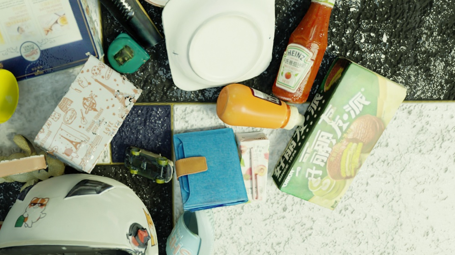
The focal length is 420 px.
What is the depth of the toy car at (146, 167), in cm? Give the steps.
Opposite edges: (124, 156), (172, 174)
Real span ≈ 8.3 cm
Span in pixels = √((172 − 124)² + (174 − 156)²) = 51 px
Depth = focal length × real span / span in pixels = 420 × 8.3 / 51 = 68.4 cm
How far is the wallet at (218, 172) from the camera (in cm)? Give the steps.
Opposite edges: (204, 131), (215, 207)
Real span ≈ 12.5 cm
Span in pixels = √((215 − 204)² + (207 − 131)²) = 77 px
Depth = focal length × real span / span in pixels = 420 × 12.5 / 77 = 68.2 cm
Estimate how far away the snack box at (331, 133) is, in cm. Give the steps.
Opposite edges: (374, 72), (301, 198)
Real span ≈ 24.6 cm
Span in pixels = √((374 − 301)² + (198 − 72)²) = 146 px
Depth = focal length × real span / span in pixels = 420 × 24.6 / 146 = 70.8 cm
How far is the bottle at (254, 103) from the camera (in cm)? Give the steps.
Opposite edges: (216, 110), (304, 117)
Real span ≈ 14.3 cm
Span in pixels = √((304 − 216)² + (117 − 110)²) = 88 px
Depth = focal length × real span / span in pixels = 420 × 14.3 / 88 = 68.2 cm
